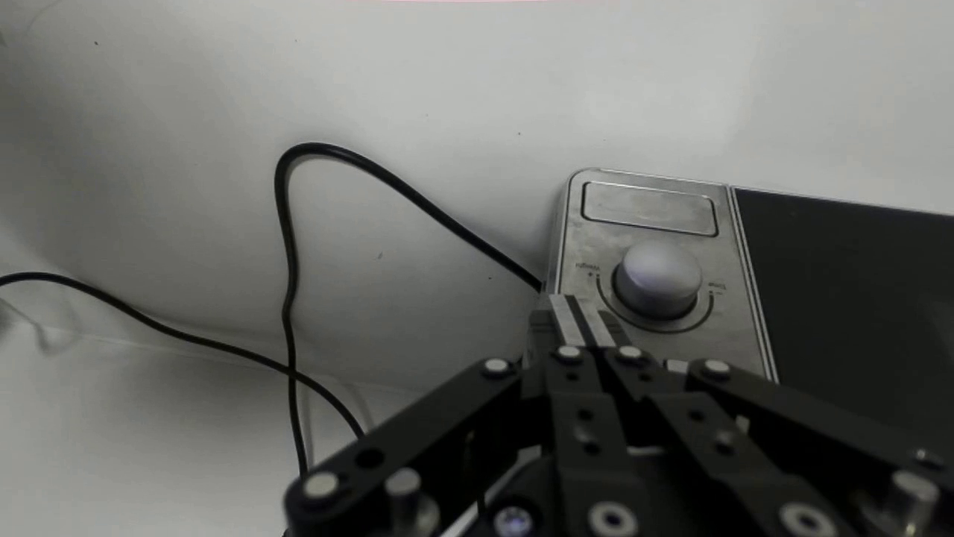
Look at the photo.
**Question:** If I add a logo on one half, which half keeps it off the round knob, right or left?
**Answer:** left

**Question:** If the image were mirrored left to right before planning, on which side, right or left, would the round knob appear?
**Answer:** left

